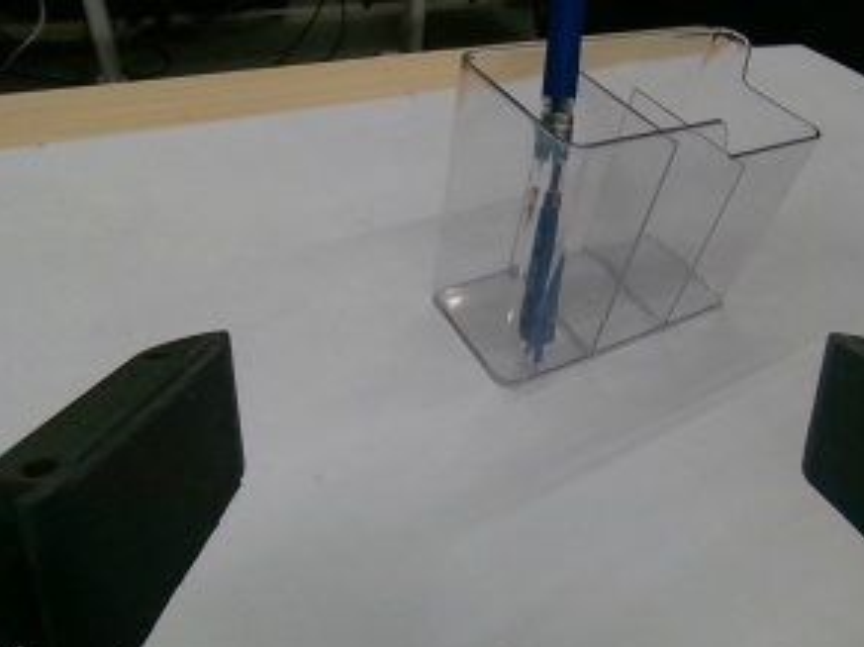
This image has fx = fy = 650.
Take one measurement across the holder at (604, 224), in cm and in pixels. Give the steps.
Physical size ≈ 13.1 cm
Opposite edges: (444, 222), (784, 187)
Apparent size = √((784 − 444)² + (222 − 187)²) = 342 px
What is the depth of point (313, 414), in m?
0.223
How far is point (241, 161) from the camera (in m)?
0.320
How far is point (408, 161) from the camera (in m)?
0.341
